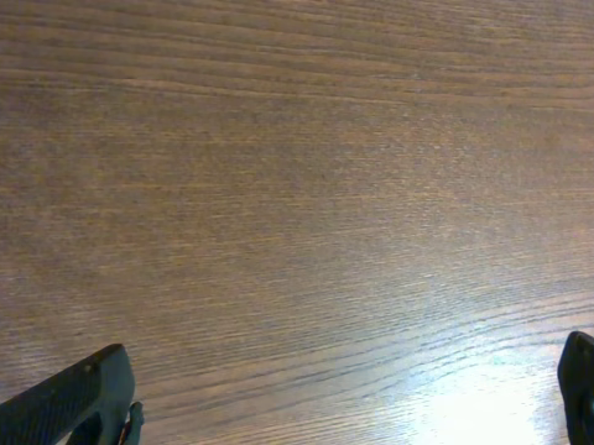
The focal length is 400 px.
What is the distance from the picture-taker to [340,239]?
0.225 meters

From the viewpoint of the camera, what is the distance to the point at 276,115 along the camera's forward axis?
8.45 inches

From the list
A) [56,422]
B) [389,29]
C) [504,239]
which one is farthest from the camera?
[504,239]

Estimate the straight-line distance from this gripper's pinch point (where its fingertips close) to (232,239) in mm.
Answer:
127

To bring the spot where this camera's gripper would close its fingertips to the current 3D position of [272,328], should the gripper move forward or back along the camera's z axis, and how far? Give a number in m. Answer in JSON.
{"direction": "forward", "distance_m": 0.124}

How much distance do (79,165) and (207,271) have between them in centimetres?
7.7

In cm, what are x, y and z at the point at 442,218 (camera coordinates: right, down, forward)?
(8.9, -0.3, 23.8)

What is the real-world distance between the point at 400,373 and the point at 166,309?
0.454ft

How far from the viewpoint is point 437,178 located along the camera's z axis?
23.6 cm

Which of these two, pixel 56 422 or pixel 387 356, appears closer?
pixel 56 422

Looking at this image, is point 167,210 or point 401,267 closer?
point 167,210

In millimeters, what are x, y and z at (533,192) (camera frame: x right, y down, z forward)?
(157, -20, 251)

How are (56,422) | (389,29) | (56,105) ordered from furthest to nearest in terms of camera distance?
(389,29) → (56,105) → (56,422)

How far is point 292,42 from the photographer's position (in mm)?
215

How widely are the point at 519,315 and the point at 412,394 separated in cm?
8.9

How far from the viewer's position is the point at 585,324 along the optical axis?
0.264 meters

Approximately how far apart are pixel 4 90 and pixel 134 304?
0.366 feet

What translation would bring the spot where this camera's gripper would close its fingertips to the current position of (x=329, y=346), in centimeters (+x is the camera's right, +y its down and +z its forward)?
(1.0, 3.6, 13.1)

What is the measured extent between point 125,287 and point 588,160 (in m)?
0.300

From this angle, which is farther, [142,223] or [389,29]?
[389,29]

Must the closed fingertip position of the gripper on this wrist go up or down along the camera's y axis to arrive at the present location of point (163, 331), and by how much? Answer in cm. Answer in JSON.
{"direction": "down", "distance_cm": 2.1}

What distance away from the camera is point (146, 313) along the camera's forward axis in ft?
0.675

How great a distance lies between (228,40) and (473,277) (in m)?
0.197

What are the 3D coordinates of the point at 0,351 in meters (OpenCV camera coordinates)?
(-0.134, 0.059, 0.194)

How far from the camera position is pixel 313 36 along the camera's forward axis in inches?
8.55

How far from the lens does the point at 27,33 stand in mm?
191

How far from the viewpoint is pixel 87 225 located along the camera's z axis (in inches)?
7.83
